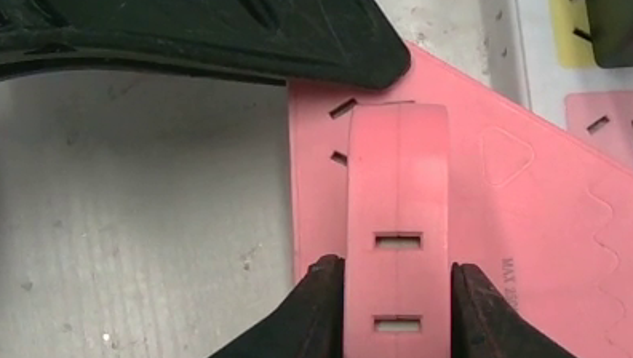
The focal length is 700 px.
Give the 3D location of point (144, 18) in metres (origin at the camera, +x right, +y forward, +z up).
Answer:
(-0.034, 0.148, 0.033)

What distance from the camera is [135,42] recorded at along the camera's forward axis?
0.146 metres

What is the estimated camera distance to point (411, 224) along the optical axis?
0.108 m

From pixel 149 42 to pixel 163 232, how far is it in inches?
3.61

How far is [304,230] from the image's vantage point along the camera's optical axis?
0.548 feet

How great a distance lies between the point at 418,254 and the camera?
0.107 m

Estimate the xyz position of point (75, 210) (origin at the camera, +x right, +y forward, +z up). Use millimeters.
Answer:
(-74, 229, -10)

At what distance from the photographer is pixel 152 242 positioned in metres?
0.225

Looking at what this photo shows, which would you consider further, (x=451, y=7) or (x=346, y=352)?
(x=451, y=7)

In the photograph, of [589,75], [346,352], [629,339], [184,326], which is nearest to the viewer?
[346,352]

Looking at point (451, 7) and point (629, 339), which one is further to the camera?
point (451, 7)

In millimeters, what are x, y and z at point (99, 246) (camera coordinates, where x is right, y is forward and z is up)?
(-66, 226, -21)

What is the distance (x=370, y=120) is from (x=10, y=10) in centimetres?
7.0

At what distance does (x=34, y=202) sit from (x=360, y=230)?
0.153 meters

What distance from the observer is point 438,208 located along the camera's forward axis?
0.356 feet

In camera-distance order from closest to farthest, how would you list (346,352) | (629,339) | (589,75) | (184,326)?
(346,352), (629,339), (589,75), (184,326)

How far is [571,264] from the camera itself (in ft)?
0.514

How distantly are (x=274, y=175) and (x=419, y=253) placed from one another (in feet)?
0.411

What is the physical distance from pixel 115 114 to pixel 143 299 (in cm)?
6.0

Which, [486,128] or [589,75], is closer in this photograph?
[486,128]

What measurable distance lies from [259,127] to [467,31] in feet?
0.255

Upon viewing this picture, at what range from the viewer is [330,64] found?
0.163 meters

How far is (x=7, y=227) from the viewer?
0.228m
